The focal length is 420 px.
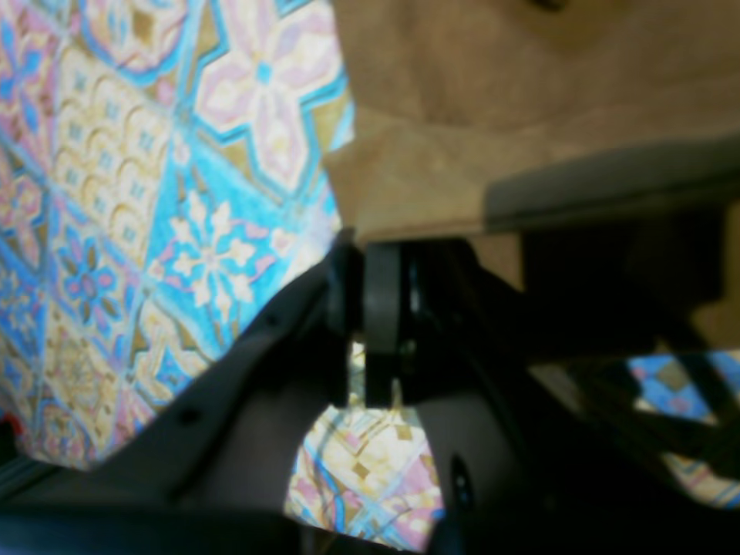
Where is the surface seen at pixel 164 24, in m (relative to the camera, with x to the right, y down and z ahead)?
(-0.093, -0.114, 0.190)

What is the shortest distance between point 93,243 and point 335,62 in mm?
204

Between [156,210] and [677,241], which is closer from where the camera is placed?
[677,241]

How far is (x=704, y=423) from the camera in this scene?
0.120 metres

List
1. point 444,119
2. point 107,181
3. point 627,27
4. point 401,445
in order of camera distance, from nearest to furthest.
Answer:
point 627,27
point 444,119
point 401,445
point 107,181

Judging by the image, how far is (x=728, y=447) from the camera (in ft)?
0.387

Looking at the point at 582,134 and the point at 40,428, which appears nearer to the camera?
the point at 582,134

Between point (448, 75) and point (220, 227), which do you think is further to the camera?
point (220, 227)

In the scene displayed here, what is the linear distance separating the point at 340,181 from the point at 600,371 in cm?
11.1

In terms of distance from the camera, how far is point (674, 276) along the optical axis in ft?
0.354

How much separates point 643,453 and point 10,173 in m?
0.399

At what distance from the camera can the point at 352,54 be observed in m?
0.145

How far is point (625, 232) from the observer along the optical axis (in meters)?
0.111

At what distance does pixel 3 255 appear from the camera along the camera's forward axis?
335 millimetres

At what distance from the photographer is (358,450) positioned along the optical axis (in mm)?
193

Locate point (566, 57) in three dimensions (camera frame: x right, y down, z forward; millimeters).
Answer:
(52, -59, 111)

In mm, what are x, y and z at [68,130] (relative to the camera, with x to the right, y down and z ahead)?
(-178, -86, 248)

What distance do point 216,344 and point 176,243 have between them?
0.058 m

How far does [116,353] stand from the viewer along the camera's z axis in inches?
11.19

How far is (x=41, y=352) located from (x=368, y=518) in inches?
12.31

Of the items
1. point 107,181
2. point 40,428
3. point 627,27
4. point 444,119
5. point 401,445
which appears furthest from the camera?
point 40,428

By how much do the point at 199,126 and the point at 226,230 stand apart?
0.049m

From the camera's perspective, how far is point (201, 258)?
0.217 metres
